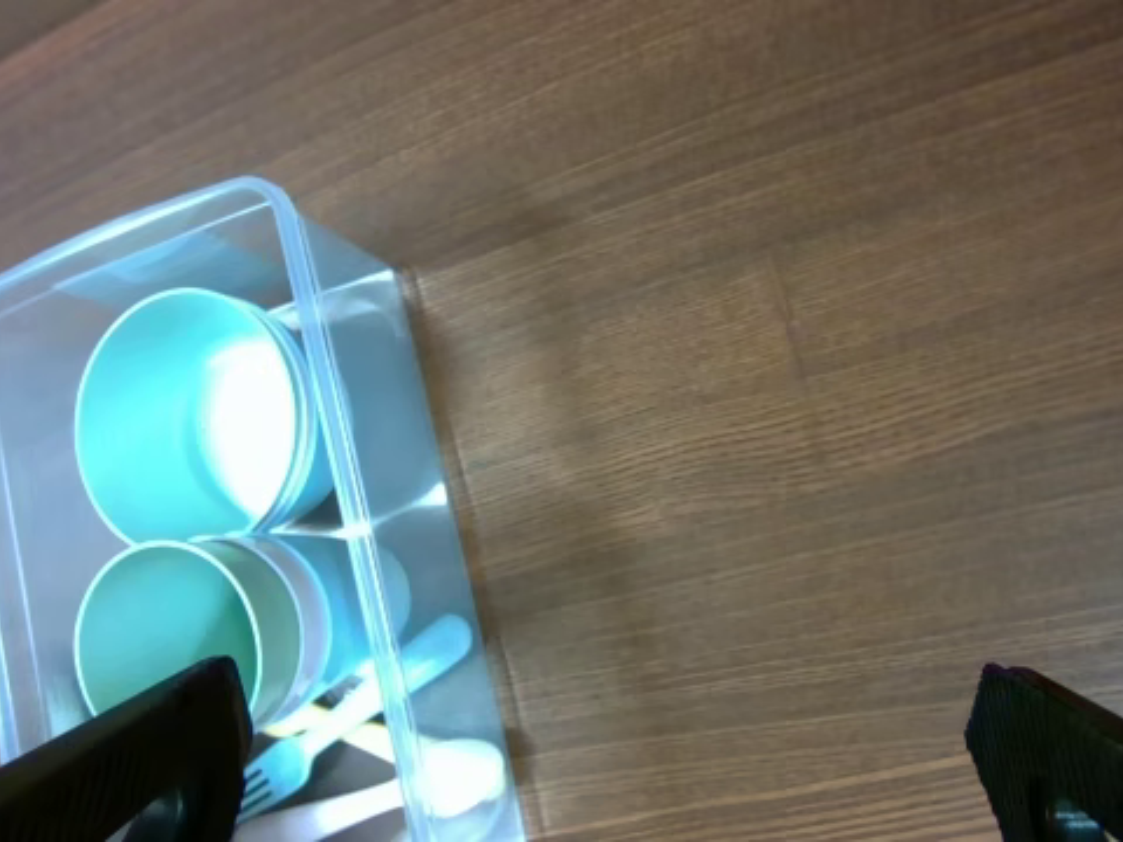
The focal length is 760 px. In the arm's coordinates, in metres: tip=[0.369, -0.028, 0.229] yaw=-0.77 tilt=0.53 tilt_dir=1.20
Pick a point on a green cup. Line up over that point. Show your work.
Green cup: pixel (185, 604)
Spot straight below the gripper: (758, 531)
Offset right in the picture ≈ -0.210 m
Offset up in the picture ≈ -0.025 m
Picture right, in the arm's axes = (cos(yaw), sin(yaw)) = (cos(-0.77), sin(-0.77)) = (0.718, -0.696)
Picture up, in the arm's axes = (-sin(yaw), cos(yaw)) = (0.696, 0.718)
Move = offset right * picture right + offset up * picture up = -0.210 * (0.718, -0.696) + (-0.025) * (0.696, 0.718) = (-0.168, 0.128) m
Target = tip + move = (0.369, -0.028) + (-0.168, 0.128) = (0.201, 0.100) m
Length of the move = sqrt((-0.168)^2 + 0.128^2) = 0.211 m
Already lined up (within 0.02 m)? 0.211 >= 0.02, so no
